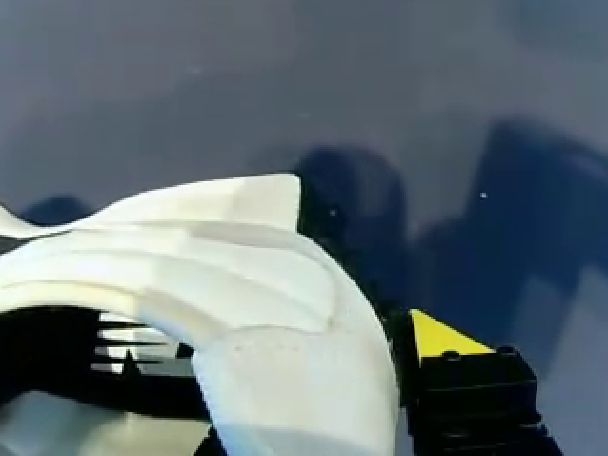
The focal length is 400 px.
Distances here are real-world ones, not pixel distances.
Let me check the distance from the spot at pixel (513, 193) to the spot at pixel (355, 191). 10.2 centimeters
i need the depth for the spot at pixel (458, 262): 22.9 centimeters
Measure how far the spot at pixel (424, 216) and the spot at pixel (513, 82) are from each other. 10.8 centimeters
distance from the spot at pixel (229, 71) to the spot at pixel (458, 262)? 17.8 centimeters
